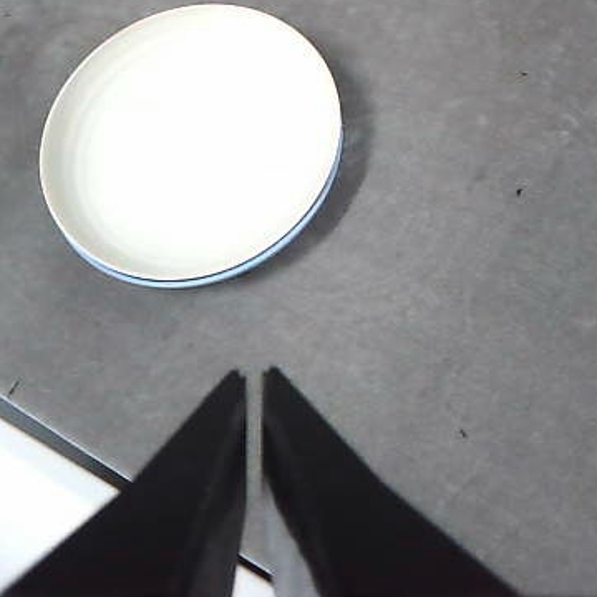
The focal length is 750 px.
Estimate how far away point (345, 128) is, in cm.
49.5
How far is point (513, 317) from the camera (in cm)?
41.2
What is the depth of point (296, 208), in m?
0.462
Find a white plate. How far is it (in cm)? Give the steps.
Location: (191, 155)
Endpoints: (62, 232), (320, 60)
Span in the image = √((320 − 62)² + (232 − 60)²) = 310 px
True span ≈ 20.1 cm
Depth = focal length × true span ÷ span in the image = 750 × 20.1 ÷ 310 = 48.6 cm
